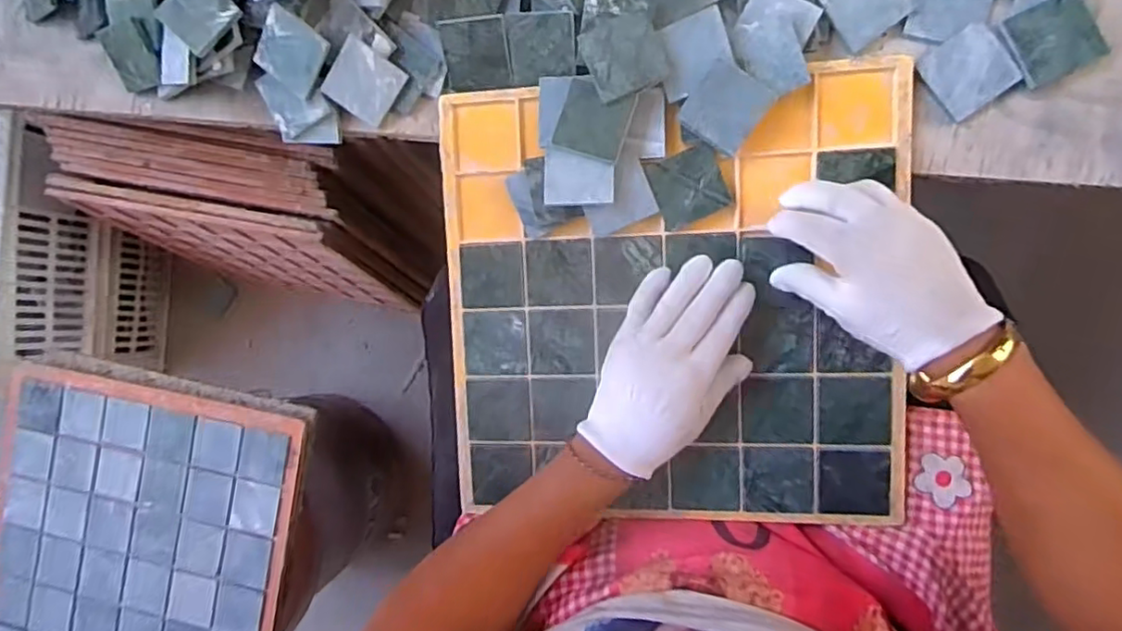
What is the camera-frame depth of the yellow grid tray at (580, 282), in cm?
46.2
